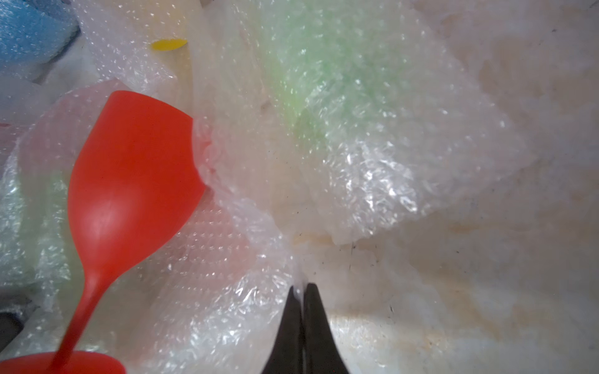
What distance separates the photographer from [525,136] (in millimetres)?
137

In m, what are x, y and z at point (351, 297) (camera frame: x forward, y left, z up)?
(0.157, -0.037, -0.079)

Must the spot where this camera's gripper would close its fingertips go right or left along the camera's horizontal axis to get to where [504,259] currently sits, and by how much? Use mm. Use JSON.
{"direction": "right", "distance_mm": 129}

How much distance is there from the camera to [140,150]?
13.3 centimetres

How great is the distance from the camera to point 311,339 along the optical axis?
2.56 inches

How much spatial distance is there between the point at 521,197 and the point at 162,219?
23.5 centimetres

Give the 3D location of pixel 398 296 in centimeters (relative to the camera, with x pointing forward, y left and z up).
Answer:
(14.7, -6.8, -7.4)

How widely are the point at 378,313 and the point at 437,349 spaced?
0.040 meters

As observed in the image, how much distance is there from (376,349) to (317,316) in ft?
0.364

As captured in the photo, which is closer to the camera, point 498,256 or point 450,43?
point 498,256

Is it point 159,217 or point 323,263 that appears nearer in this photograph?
point 159,217

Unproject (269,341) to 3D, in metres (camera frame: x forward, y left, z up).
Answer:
(0.160, 0.024, -0.112)

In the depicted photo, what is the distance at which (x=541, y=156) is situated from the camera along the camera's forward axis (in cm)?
13.4

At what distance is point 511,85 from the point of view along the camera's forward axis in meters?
0.142

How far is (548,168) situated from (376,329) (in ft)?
0.489

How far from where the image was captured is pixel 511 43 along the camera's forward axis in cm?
14.5

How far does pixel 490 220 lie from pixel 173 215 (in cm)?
21.2

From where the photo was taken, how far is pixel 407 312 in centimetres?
14.5

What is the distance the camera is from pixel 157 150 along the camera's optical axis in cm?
13.7

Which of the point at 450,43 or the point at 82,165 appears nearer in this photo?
the point at 82,165

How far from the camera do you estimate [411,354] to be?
0.467 feet

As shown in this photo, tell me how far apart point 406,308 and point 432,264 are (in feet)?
0.111

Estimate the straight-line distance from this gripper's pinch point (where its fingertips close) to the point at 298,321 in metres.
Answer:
0.025

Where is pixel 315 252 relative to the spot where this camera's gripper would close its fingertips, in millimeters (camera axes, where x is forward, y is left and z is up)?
(72, -11, 0)

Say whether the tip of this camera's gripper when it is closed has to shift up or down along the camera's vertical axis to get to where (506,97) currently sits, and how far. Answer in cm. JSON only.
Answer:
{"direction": "up", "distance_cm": 10.6}
